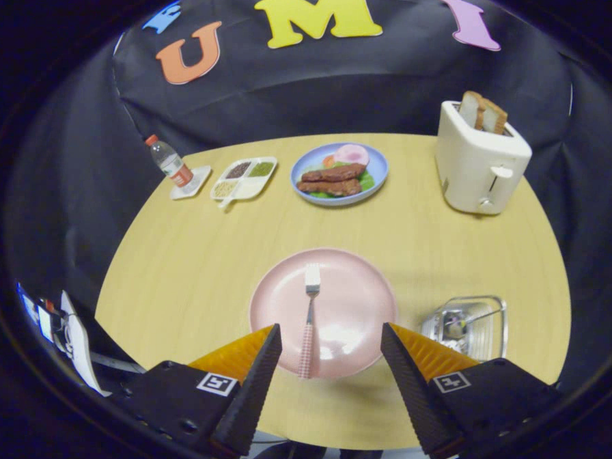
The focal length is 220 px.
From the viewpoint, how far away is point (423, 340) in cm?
9.9

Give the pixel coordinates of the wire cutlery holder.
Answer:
(470,324)

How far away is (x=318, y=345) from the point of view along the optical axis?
24.7 centimetres

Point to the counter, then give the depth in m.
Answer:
[187,257], 0.398 m

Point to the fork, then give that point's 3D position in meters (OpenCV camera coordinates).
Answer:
(309, 321), at (0.002, 0.136, 0.263)

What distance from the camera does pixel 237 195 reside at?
45.8 cm

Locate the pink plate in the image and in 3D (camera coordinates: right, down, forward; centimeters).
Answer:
(358,294), at (7.0, 10.0, 28.0)

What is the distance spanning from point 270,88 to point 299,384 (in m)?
0.811

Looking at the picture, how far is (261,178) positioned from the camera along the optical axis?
0.472 meters

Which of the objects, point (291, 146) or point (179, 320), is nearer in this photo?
point (179, 320)

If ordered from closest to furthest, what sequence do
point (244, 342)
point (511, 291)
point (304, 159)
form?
1. point (244, 342)
2. point (511, 291)
3. point (304, 159)

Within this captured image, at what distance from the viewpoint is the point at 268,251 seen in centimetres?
36.7

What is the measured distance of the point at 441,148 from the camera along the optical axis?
1.156 feet

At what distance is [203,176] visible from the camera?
1.827 ft

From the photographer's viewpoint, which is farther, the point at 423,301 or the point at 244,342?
the point at 423,301

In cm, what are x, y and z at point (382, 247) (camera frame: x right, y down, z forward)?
(11.8, 3.2, 32.6)

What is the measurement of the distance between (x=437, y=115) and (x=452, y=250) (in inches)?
20.17

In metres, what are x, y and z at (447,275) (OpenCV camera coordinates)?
(0.206, 0.078, 0.268)

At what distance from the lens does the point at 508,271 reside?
0.234 m

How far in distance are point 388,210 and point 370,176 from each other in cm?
9.6

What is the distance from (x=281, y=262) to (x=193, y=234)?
0.807ft
